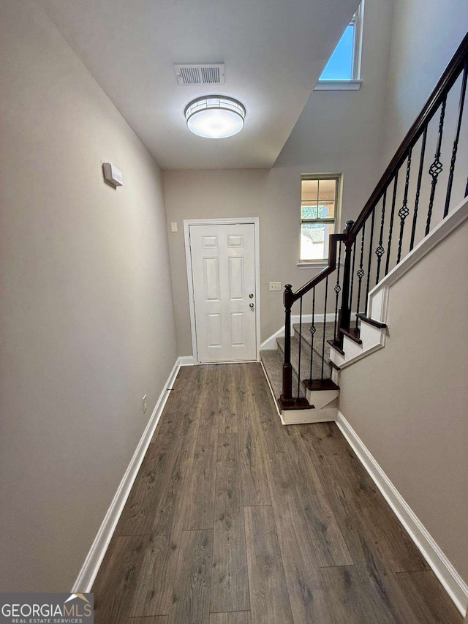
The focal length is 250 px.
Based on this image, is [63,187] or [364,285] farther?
[364,285]

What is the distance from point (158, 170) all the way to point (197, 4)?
6.63ft

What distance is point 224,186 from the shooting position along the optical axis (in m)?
3.21

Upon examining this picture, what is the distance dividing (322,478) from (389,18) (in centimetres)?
493

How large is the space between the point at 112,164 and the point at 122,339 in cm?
120

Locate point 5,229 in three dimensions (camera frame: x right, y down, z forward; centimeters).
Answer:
(-78, -28, 85)

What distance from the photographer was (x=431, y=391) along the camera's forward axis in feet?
4.04

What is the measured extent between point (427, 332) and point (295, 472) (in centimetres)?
129

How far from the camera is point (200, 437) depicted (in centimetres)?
219

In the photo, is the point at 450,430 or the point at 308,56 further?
the point at 308,56

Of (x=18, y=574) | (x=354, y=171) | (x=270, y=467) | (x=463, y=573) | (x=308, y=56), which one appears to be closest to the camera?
(x=18, y=574)

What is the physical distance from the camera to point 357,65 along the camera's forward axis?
3043 millimetres

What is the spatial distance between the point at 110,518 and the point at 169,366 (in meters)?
1.76

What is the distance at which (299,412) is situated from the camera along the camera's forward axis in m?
2.30

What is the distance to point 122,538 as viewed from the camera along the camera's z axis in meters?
1.40

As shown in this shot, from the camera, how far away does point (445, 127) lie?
235 centimetres

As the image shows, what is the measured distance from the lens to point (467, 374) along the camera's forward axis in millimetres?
1039

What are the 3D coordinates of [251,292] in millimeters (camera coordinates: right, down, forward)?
(250, -265, 3473)

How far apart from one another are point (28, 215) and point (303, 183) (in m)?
3.22

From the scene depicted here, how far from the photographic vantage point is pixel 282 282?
3.48 m

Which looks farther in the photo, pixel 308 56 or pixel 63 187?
pixel 308 56

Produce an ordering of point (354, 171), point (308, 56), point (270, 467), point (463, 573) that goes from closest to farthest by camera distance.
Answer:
1. point (463, 573)
2. point (308, 56)
3. point (270, 467)
4. point (354, 171)

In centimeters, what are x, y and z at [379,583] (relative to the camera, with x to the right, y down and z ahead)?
(68, 128, 117)
